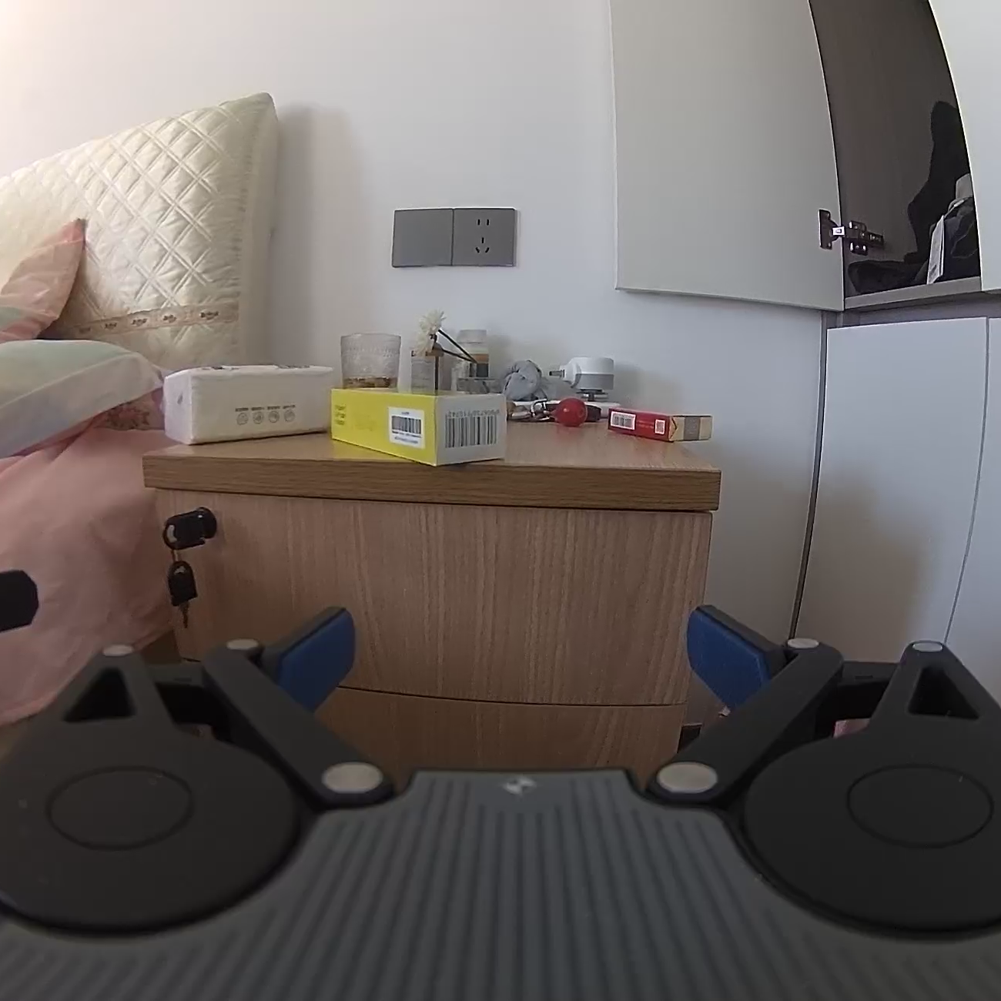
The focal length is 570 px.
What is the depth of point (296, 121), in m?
0.704
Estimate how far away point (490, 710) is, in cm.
37.2
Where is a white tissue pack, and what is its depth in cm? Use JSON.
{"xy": [223, 401], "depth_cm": 39.7}
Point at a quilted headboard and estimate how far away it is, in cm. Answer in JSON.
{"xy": [172, 196], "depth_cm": 60.3}
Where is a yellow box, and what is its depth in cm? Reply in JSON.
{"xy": [436, 429], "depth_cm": 31.4}
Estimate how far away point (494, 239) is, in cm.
74.1
